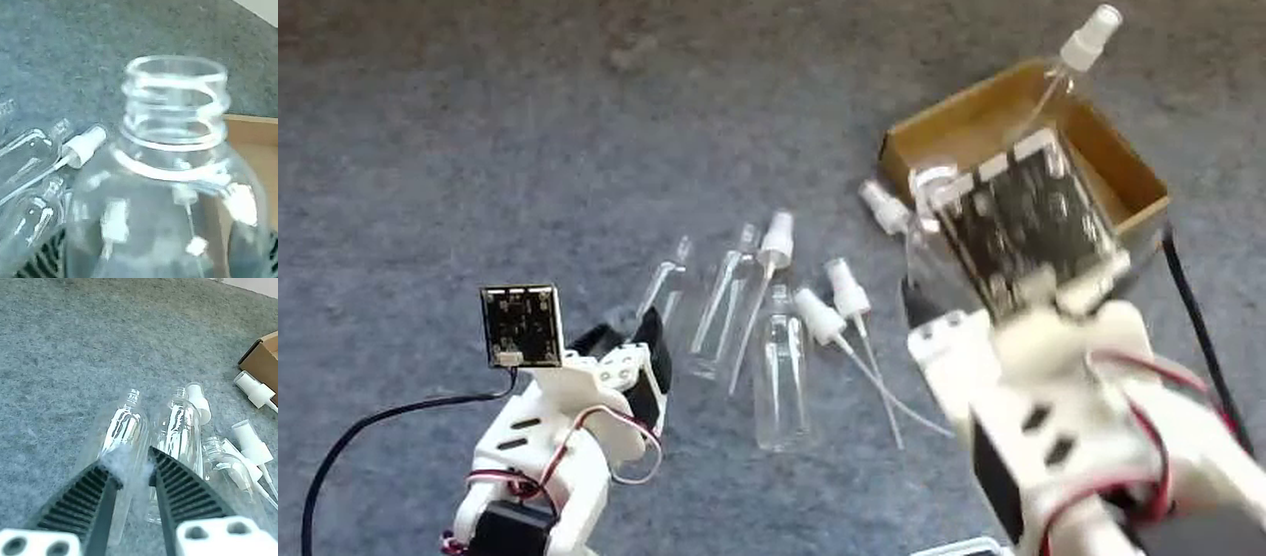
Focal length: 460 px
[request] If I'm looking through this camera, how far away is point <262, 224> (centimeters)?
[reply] 10.4
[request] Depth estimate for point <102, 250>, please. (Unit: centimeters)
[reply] 10.3
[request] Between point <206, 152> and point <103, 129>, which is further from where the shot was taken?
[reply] point <103, 129>
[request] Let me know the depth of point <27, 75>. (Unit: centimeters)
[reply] 42.0
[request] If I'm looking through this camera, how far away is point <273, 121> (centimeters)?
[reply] 41.4
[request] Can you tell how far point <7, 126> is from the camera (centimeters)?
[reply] 39.1
